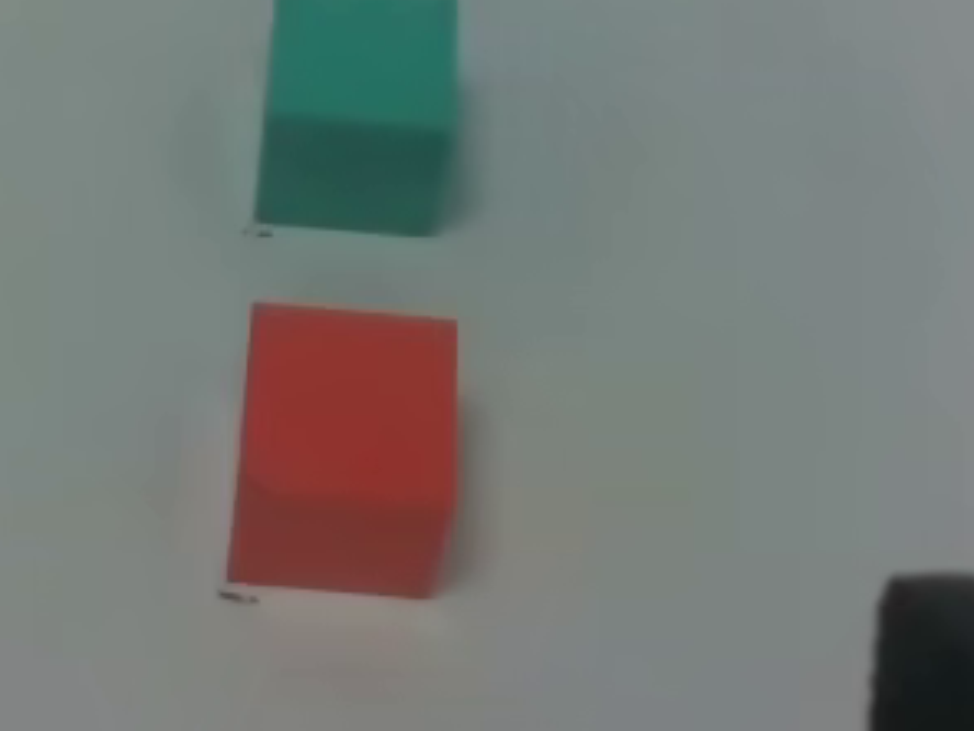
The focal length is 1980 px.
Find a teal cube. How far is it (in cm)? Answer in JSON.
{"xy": [357, 143], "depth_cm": 41.7}
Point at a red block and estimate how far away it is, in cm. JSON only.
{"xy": [350, 390], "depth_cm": 37.2}
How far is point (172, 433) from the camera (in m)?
0.408
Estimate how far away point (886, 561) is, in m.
0.404
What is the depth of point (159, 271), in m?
0.433
